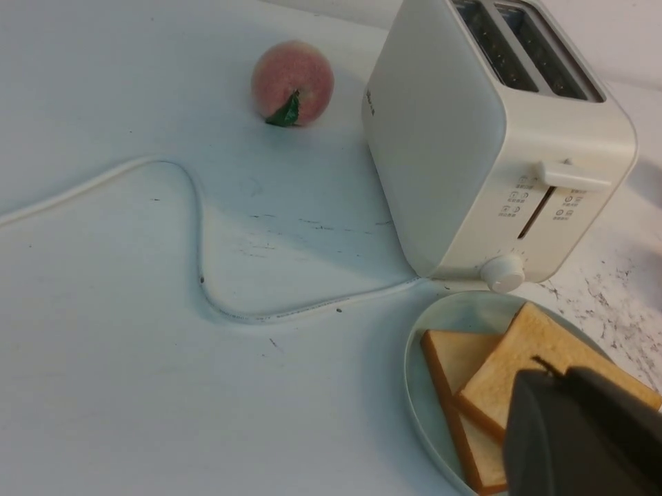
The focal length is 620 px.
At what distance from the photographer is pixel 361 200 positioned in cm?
56.6

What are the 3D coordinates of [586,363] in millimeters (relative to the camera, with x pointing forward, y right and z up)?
(450, 182, -82)

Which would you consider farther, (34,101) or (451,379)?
(34,101)

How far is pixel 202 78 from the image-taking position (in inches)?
24.16

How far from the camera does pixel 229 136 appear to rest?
0.567 m

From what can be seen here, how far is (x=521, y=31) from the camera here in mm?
520

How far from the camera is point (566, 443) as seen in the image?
9.2cm

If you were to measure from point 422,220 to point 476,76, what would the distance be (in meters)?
0.111

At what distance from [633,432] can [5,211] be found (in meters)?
0.442

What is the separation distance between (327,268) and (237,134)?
0.164 meters

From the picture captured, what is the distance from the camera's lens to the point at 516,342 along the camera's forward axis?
44.4 centimetres

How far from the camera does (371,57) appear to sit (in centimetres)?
75.5

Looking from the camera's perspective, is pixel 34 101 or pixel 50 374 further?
pixel 34 101

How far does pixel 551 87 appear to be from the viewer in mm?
469

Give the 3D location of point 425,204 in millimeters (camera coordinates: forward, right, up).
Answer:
(477, 72, 33)

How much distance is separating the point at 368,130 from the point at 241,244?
185 millimetres

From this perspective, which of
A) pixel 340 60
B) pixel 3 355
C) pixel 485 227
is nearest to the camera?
pixel 3 355

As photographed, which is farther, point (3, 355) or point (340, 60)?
point (340, 60)

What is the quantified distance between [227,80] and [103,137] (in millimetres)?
157

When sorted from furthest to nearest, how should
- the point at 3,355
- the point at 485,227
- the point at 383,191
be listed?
the point at 383,191 > the point at 485,227 > the point at 3,355

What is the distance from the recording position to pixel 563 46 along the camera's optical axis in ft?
1.607

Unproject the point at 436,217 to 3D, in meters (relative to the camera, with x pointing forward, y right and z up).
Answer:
(0.460, 0.078, 0.023)

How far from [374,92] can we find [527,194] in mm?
207
